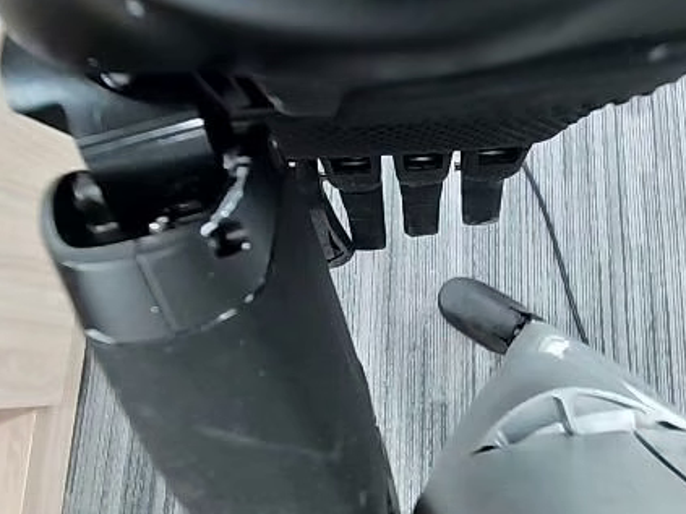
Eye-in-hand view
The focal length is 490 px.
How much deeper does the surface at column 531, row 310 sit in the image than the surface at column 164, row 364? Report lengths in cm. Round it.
47 cm
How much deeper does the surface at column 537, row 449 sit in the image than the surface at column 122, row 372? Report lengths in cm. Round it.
4 cm
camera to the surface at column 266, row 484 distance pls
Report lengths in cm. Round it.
7 cm
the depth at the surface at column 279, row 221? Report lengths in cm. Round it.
6 cm
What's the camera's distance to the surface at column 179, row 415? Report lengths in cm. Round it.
7 cm
